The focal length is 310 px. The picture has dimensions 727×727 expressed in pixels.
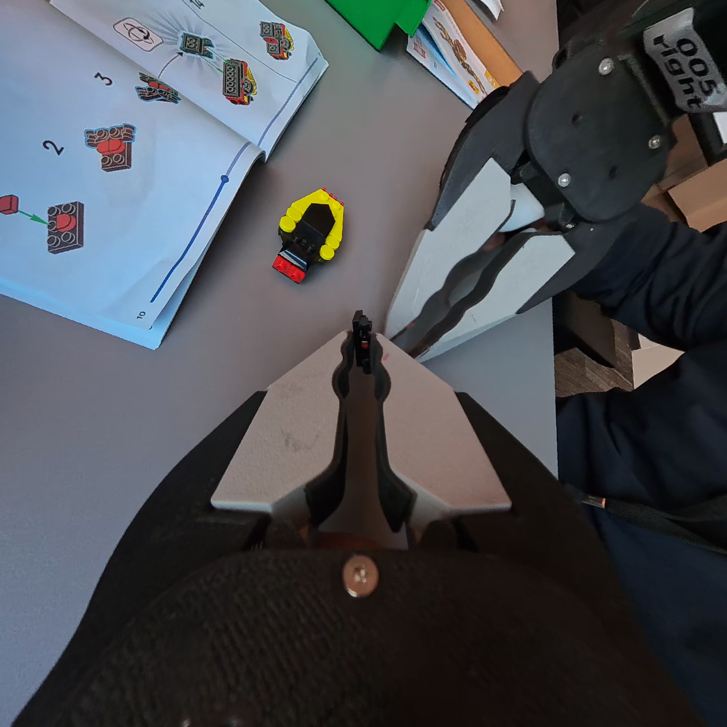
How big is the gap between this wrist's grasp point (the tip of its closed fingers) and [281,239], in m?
0.071

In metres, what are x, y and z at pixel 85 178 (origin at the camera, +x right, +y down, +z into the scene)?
(-0.104, -0.069, 0.114)

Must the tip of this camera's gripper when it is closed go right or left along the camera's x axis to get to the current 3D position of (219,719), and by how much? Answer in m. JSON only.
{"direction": "left", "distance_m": 0.017}

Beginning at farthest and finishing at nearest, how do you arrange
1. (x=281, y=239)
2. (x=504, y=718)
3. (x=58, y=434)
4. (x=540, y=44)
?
(x=540, y=44) → (x=281, y=239) → (x=58, y=434) → (x=504, y=718)

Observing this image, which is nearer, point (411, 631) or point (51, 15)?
point (411, 631)

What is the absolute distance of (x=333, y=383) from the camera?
0.099 m

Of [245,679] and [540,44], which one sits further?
[540,44]

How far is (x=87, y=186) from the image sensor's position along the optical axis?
114 mm

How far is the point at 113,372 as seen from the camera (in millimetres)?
113

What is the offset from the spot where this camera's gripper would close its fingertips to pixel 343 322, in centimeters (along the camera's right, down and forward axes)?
(-1.1, -0.9, 2.1)

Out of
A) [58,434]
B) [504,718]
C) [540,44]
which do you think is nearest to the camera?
[504,718]

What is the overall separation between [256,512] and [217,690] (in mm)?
27

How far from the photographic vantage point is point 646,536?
0.760 ft

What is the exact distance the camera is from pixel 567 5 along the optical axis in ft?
5.867

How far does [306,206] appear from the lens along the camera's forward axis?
0.549 ft

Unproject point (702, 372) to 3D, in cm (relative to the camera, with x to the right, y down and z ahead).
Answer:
(29.9, 0.8, 26.9)

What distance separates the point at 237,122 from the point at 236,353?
131mm

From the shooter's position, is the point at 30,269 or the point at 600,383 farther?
the point at 600,383

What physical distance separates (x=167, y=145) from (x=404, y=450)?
15.3 centimetres

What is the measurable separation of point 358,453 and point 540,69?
2.098 ft

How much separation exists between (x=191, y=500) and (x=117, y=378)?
0.077m

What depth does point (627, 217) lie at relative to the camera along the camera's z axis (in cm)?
15.3

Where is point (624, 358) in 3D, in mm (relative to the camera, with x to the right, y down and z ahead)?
(1942, -35, 2266)

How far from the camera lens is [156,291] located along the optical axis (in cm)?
11.9

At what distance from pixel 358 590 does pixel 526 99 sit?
189mm

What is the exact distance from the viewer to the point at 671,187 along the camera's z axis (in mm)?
3799

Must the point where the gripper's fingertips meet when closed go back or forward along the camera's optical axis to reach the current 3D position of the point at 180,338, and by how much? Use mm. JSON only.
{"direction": "back", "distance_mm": 24}
